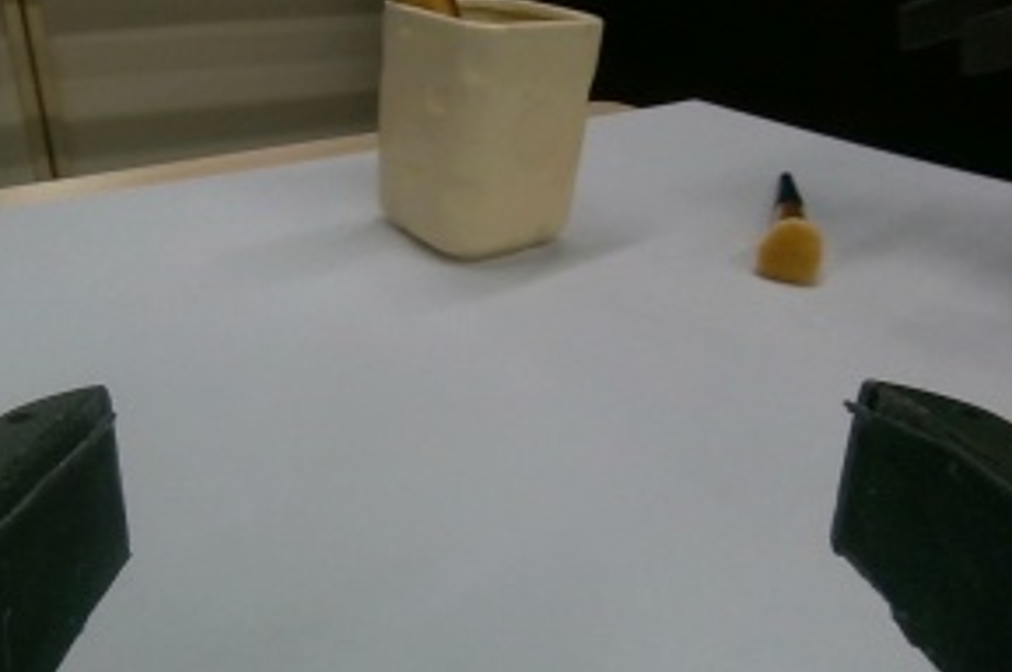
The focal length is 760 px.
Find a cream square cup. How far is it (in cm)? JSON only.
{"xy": [488, 71], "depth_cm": 31.7}
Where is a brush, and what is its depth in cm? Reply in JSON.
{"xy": [793, 250], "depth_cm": 36.9}
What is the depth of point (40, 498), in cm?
7.4
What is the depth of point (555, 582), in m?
0.21
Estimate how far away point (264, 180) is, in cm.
45.1
